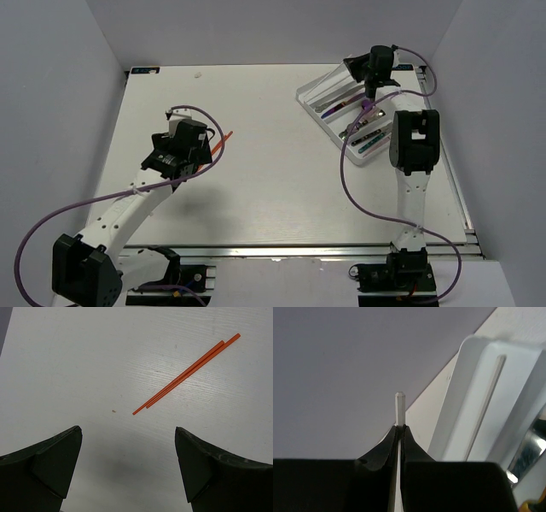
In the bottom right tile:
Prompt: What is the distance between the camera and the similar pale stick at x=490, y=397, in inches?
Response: 7.9

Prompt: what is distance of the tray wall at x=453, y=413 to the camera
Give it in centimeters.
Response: 23.7

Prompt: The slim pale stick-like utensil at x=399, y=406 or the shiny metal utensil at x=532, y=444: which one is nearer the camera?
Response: slim pale stick-like utensil

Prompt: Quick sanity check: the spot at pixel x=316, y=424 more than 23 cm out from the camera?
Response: yep

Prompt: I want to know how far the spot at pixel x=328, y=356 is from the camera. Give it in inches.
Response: 8.0

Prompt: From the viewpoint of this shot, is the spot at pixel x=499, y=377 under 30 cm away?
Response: yep

